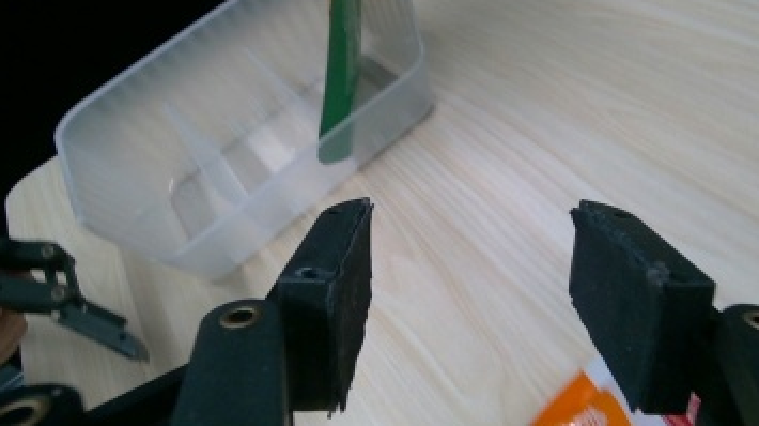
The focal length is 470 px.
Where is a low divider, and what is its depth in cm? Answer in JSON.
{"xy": [204, 161], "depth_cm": 39.7}
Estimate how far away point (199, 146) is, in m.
0.390
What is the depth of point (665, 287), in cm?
6.7
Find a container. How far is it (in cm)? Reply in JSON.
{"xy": [135, 135], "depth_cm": 35.6}
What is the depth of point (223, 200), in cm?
37.0
